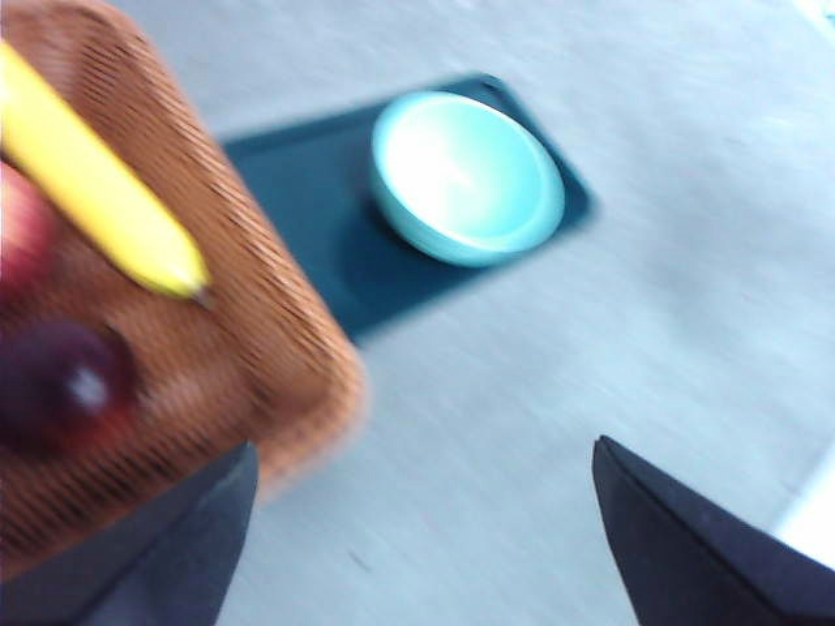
**Question:** from the fingertips to the yellow banana, what's the x, y, z offset in centimeters? axes are x right, y down, z forward.
**Answer:** -18.4, -11.3, 16.4

